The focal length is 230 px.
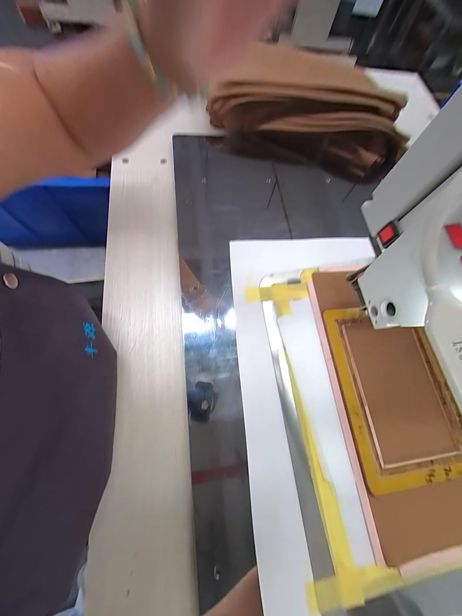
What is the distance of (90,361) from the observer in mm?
242

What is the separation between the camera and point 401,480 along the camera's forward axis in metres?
0.276

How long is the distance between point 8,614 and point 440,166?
431 millimetres

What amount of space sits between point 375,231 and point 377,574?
372 millimetres

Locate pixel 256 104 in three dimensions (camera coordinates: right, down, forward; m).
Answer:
(0.046, -0.375, 0.420)

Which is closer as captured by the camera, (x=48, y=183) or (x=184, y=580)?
(x=184, y=580)

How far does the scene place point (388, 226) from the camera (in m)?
0.229

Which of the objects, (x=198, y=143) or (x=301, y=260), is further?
(x=198, y=143)

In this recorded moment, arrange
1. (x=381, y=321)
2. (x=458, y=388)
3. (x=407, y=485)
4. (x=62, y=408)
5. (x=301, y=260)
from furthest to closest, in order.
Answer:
1. (x=301, y=260)
2. (x=407, y=485)
3. (x=381, y=321)
4. (x=62, y=408)
5. (x=458, y=388)

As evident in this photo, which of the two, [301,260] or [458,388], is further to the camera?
[301,260]

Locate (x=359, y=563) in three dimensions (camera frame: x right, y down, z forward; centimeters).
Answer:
(14.1, 28.0, 24.9)

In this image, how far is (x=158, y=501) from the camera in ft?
0.879

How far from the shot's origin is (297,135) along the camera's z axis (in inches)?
17.96

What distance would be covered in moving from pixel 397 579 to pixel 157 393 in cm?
33.6

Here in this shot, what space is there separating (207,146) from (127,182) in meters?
0.207

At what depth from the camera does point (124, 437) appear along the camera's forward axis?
0.280 m

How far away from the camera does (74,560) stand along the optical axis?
18.4cm

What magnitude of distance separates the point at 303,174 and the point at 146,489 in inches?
26.33

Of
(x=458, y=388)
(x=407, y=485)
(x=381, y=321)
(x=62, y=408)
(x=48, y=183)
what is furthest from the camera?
(x=48, y=183)

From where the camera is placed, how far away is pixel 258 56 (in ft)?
1.661

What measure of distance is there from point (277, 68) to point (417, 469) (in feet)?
2.714

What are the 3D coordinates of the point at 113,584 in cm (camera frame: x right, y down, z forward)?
(-12.3, 28.9, 23.8)

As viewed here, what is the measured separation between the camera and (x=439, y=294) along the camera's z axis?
15.1 cm
